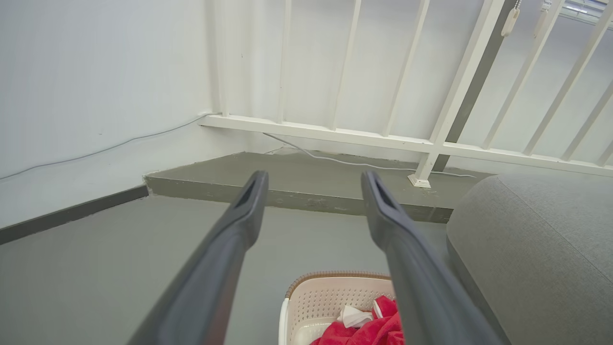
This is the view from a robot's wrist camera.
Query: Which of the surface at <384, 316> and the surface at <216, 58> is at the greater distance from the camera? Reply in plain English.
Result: Ranking the surface at <384, 316> and the surface at <216, 58> by depth, the farther comes out as the surface at <216, 58>.
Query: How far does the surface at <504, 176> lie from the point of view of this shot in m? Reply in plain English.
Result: Along the camera's viewing axis, the surface at <504, 176> is 0.555 m out.
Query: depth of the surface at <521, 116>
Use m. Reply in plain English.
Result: Judging by eye, the surface at <521, 116> is 0.953 m from the camera.
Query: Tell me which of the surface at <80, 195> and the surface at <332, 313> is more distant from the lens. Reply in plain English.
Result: Depth comparison of the surface at <80, 195> and the surface at <332, 313>: the farther is the surface at <80, 195>.
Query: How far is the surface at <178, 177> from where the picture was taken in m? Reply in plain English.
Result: From the lens, the surface at <178, 177> is about 0.769 m away.
